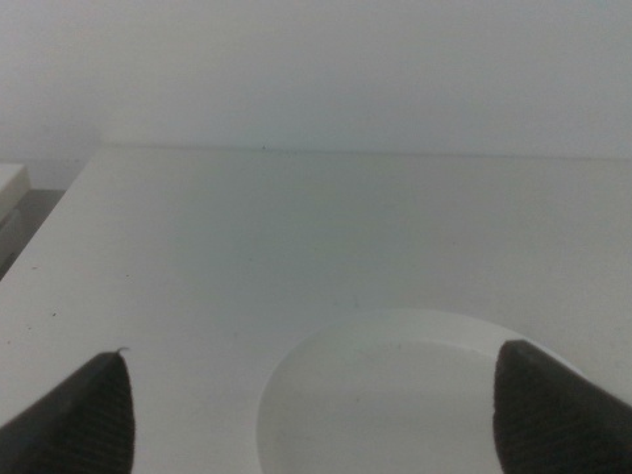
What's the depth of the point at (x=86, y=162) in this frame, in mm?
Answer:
629 millimeters
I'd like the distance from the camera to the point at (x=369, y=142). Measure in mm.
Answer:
619 millimeters
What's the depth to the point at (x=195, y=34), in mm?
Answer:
560 millimeters
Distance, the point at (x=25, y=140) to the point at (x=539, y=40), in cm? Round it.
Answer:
52 centimeters
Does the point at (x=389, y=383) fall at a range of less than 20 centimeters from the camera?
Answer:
no
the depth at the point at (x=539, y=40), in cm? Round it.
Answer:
57 centimeters
